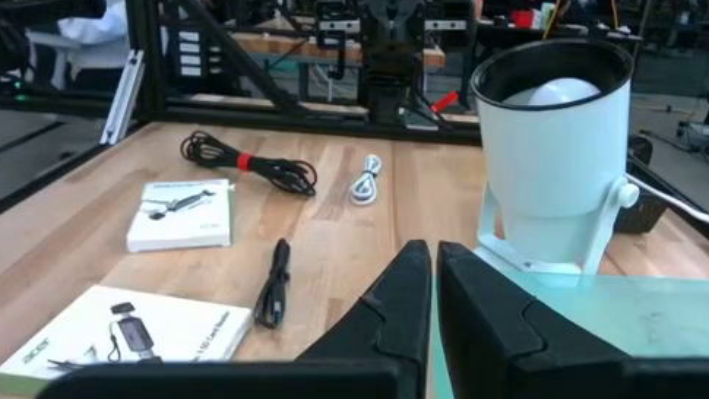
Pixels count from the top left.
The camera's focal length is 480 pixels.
### Does point 38,272 lie farther from the camera than point 171,146? Write 1 for yes and 0 for no.
0

### What's the range from the camera to point 249,40 in inches? No need to be exact.
~66 inches

### From the camera, how far is point 636,16 in inches? No need to be exact.
~169 inches

### How far from the camera would you say point 285,100 is in inches? No need to be exact.
~29 inches

